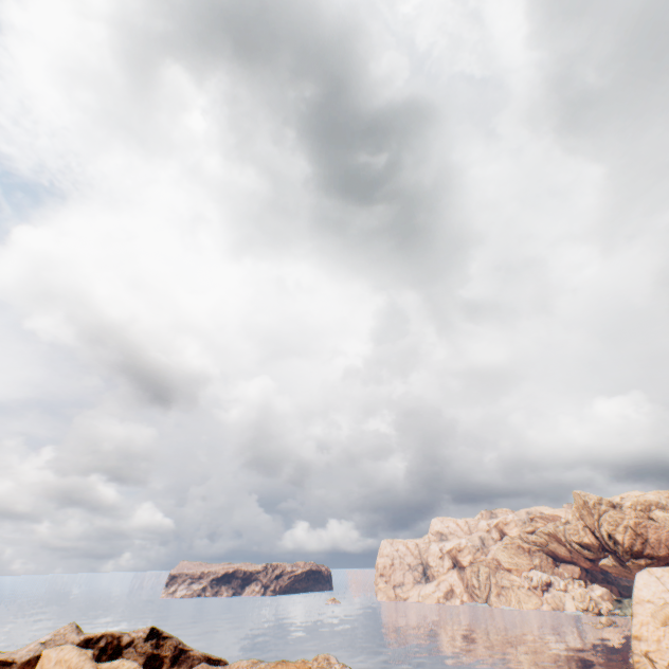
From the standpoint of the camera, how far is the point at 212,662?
72.5 m

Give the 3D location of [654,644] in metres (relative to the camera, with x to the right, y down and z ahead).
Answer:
(61.75, 59.19, 65.02)

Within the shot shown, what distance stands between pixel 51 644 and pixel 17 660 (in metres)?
5.06

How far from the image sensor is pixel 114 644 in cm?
6276

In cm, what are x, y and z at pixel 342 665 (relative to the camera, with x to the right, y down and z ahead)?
(131, 5164, 5344)

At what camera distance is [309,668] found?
127ft

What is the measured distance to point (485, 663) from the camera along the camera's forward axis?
79968mm

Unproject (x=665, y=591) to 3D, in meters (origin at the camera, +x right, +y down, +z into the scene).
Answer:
(67.45, 51.82, 68.70)

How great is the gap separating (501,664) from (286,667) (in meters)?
72.3

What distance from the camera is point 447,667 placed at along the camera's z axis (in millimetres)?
77284

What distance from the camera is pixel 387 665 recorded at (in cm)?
7863

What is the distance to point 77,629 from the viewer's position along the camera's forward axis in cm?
6337

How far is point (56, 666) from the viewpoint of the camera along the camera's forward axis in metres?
50.7

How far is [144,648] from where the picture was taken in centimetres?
6543

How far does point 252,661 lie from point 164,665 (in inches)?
1089
